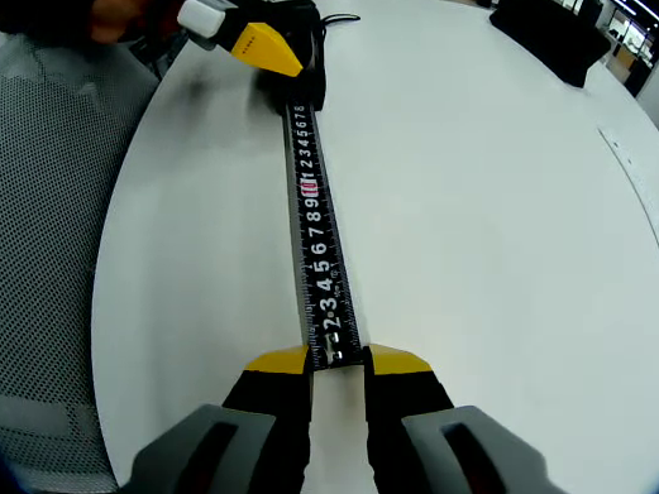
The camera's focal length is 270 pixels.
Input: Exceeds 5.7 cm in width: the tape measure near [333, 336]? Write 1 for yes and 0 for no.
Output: 0
